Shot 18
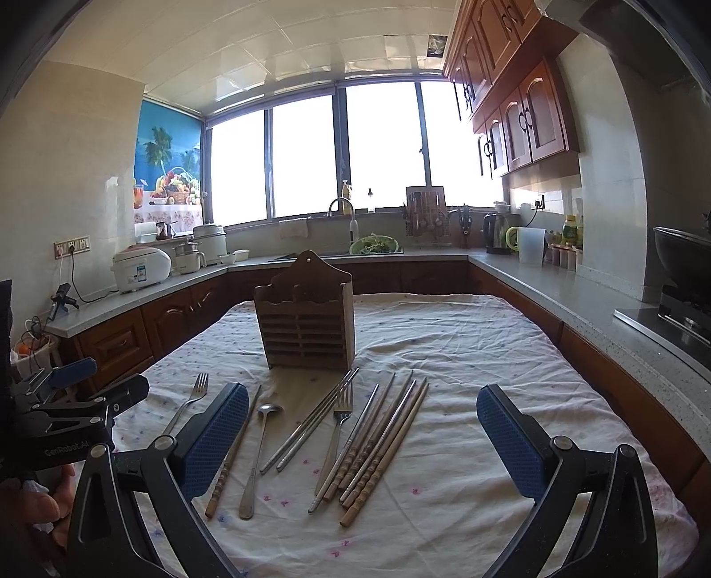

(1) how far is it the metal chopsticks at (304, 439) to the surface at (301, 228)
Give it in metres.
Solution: 1.872
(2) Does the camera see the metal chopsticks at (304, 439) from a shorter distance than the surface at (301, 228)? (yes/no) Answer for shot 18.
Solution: yes
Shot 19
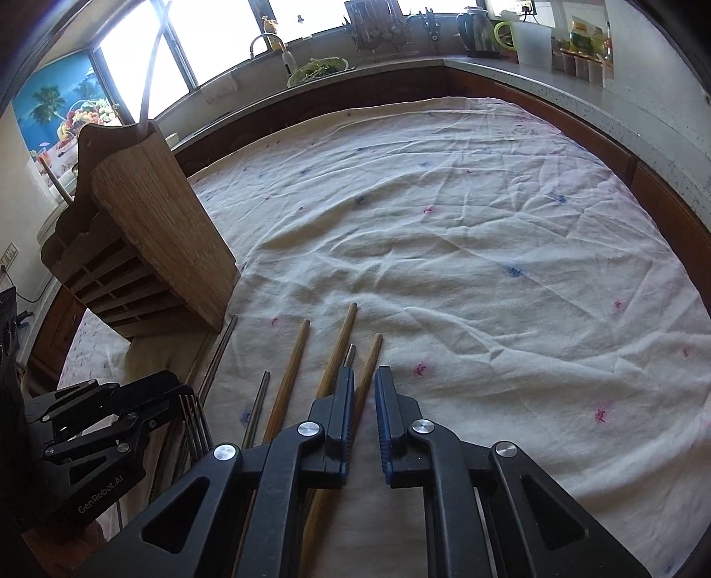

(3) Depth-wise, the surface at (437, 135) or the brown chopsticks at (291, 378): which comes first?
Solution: brown chopsticks at (291, 378)
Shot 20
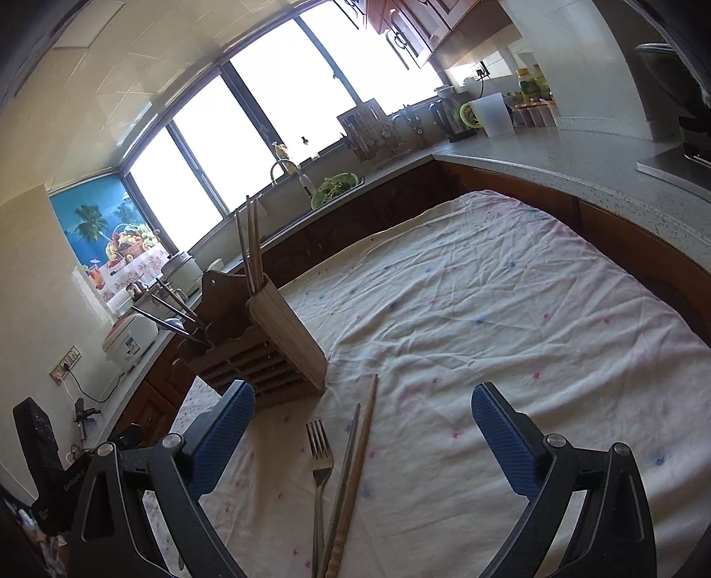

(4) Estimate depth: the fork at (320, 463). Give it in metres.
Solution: 0.228
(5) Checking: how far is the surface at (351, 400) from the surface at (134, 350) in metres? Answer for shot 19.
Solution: 0.225
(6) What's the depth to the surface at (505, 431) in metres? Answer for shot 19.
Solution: 0.095
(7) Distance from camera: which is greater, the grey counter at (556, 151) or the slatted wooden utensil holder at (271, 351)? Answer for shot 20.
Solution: grey counter
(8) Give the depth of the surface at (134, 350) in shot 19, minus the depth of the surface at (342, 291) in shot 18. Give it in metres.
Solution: -0.195
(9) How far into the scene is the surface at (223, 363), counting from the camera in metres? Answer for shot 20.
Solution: 0.289
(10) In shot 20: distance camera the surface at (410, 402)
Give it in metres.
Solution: 0.238
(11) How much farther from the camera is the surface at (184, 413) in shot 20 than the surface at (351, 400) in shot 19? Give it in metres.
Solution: 0.348
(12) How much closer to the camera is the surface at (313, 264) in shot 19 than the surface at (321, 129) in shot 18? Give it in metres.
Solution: 1.743
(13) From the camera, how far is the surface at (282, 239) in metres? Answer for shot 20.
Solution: 1.291
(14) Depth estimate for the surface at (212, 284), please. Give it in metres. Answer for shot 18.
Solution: 1.415
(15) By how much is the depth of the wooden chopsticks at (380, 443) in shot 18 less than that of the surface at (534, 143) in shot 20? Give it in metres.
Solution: 0.240
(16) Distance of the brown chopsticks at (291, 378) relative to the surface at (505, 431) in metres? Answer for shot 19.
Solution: 0.107
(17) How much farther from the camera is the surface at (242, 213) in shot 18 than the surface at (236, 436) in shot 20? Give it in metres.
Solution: 2.116
